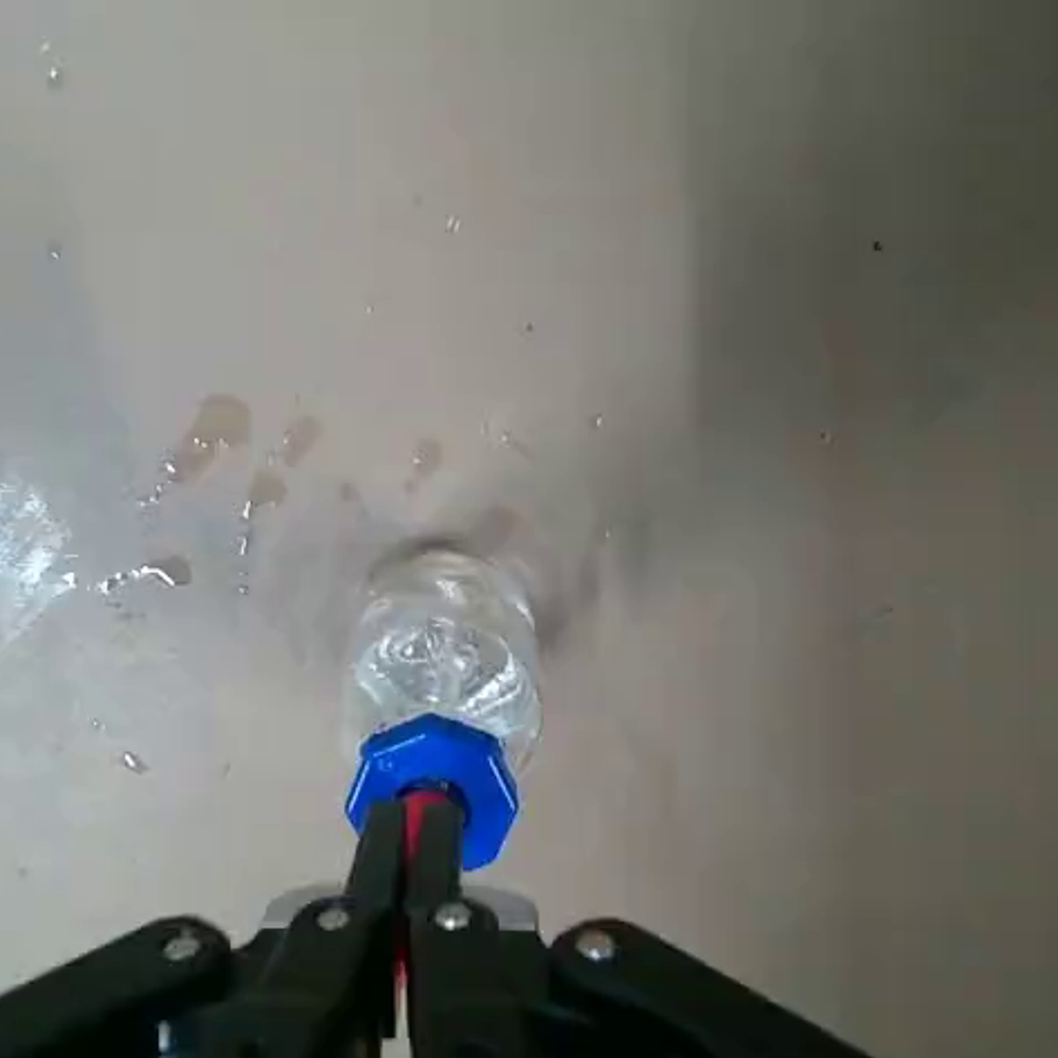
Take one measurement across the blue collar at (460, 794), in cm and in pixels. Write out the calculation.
True size ≈ 3.4 cm
Endpoints: (359, 762), (518, 813)
Size in the image = sqrt((518 - 359)^2 + (813 - 762)^2) = 167 px
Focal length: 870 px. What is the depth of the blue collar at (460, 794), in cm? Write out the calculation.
Depth = focal length * true size / size in the image = 870 * 3.4 / 167 = 17.7 cm
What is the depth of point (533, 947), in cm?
11.1
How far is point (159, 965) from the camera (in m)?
0.10
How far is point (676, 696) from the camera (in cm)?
28.7
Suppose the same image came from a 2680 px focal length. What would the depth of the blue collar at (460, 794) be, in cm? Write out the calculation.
Depth = focal length * true size / size in the image = 2680 * 3.4 / 167 = 54.6 cm
